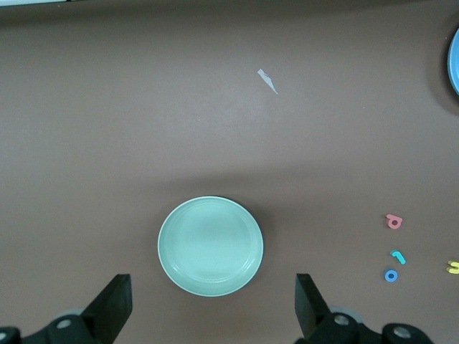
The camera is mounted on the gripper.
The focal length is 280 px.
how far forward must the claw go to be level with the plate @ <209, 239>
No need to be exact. 37cm
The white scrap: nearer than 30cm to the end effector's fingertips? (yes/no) no
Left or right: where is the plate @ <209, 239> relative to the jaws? left
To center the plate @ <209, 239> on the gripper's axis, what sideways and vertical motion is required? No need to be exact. 3cm left / 10cm down
